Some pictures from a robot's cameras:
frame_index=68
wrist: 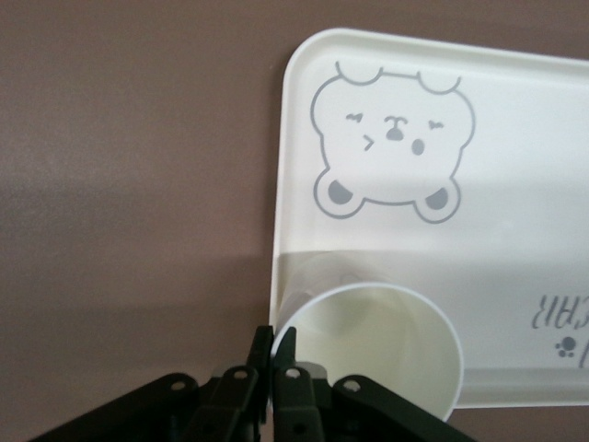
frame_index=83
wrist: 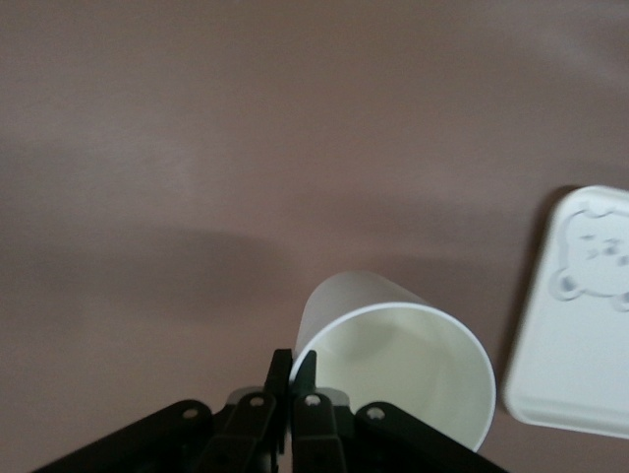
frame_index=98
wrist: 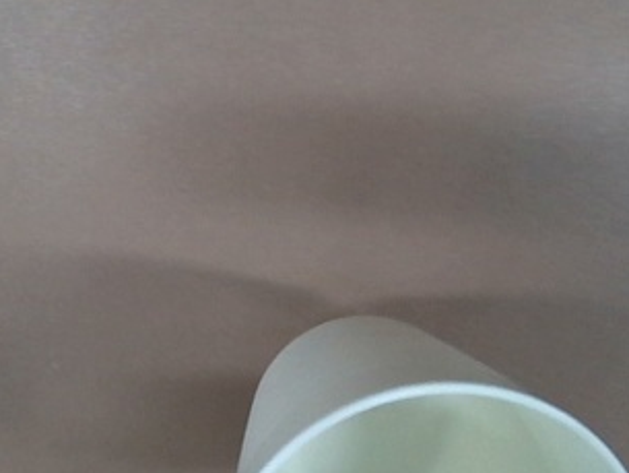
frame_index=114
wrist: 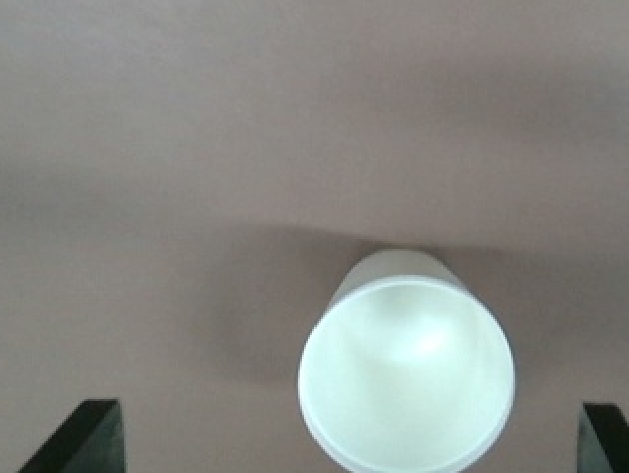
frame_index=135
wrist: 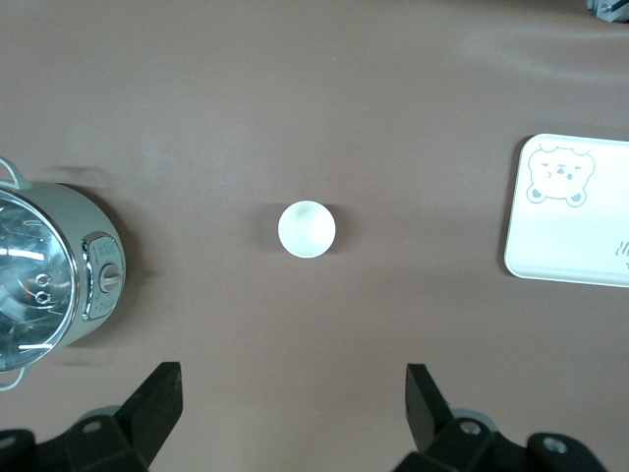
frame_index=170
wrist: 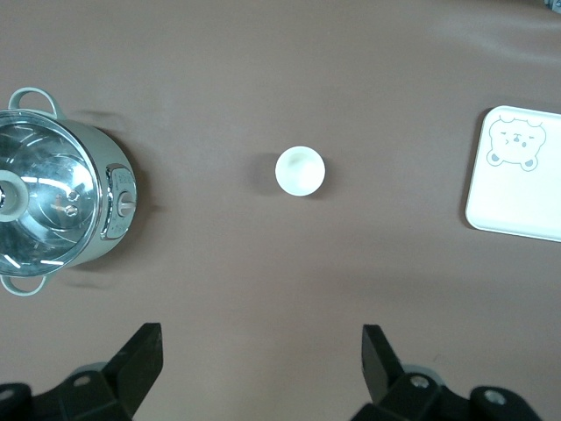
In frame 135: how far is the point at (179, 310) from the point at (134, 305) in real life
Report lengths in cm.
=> 7.3
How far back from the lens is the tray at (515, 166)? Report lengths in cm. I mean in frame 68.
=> 22.6
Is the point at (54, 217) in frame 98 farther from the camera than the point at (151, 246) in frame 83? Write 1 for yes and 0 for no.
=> 0
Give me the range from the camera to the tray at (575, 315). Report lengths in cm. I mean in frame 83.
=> 34.6
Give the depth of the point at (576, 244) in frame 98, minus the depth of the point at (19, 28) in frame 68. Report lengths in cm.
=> 5.8
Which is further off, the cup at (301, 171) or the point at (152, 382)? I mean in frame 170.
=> cup at (301, 171)
